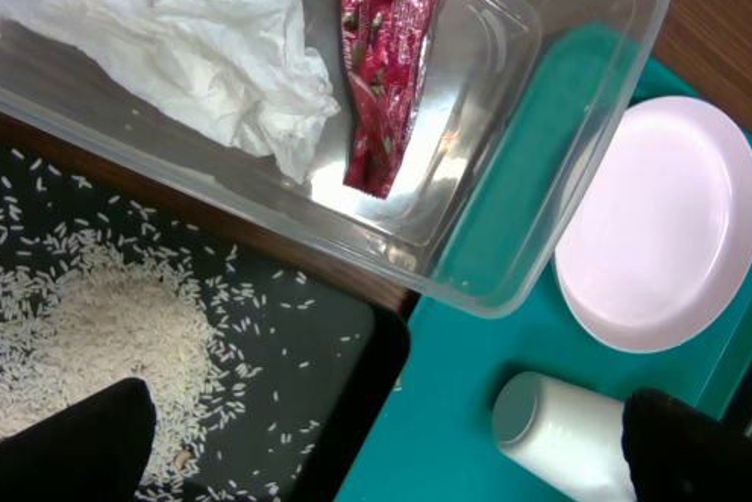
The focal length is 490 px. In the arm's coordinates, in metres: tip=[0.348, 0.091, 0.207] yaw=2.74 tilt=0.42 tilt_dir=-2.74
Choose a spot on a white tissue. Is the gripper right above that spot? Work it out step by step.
White tissue: pixel (188, 23)
Spot straight below the gripper: (285, 236)
Offset right in the image ~ -0.045 m
Offset up in the image ~ 0.109 m
Image right, in the arm's axes = (cos(yaw), sin(yaw)) = (cos(2.74), sin(2.74)) = (-0.920, 0.391)
Image up, in the arm's axes = (-sin(yaw), cos(yaw)) = (-0.391, -0.920)
Move = offset right * image right + offset up * image up = -0.045 * (-0.920, 0.391) + 0.109 * (-0.391, -0.920) = (-0.001, -0.118) m
New position = tip + move = (0.348, 0.091) + (-0.001, -0.118) = (0.347, -0.027) m
Distance to move = sqrt((-0.001)**2 + (-0.118)**2) = 0.118 m
Lined up (within 0.02 m)? 0.118 >= 0.02, so no
